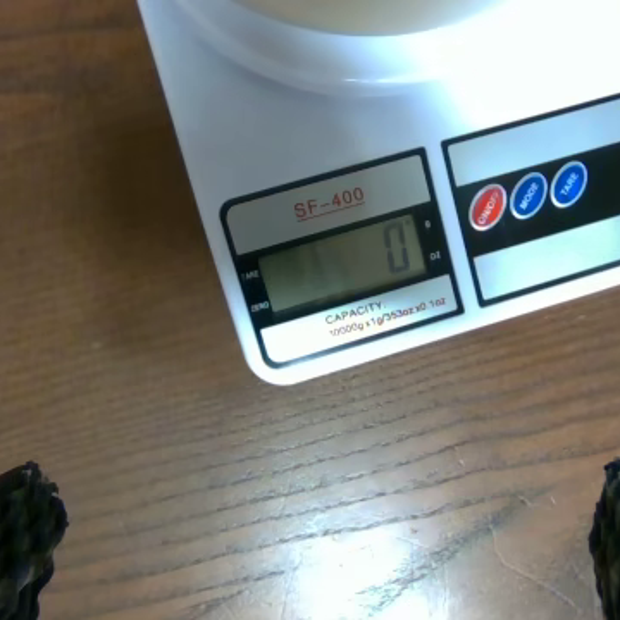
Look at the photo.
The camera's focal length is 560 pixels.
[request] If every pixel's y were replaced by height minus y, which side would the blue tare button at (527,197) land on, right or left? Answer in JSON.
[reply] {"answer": "right"}
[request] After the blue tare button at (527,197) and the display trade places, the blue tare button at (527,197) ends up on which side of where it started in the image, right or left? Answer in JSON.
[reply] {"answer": "left"}
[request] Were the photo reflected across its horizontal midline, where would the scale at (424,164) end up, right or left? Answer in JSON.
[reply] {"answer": "right"}
